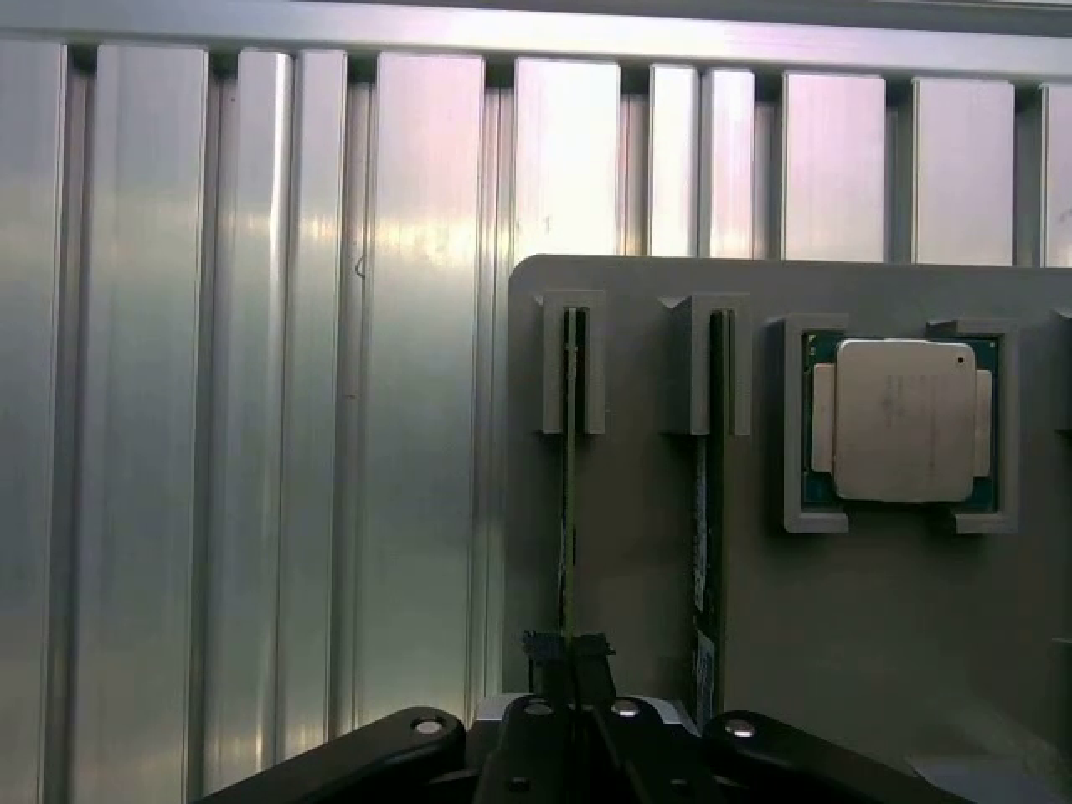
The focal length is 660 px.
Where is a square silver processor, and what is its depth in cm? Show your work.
Location: (907, 436)
Edge pixels: (903, 501), (907, 340)
Size in pixels = sqrt((907 - 903)^2 + (501 - 340)^2) = 161 px
True size ≈ 4.2 cm
Depth = focal length * true size / size in pixels = 660 * 4.2 / 161 = 17.2 cm
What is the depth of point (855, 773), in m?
0.089
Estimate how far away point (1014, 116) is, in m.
0.201
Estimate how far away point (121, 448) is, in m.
0.185
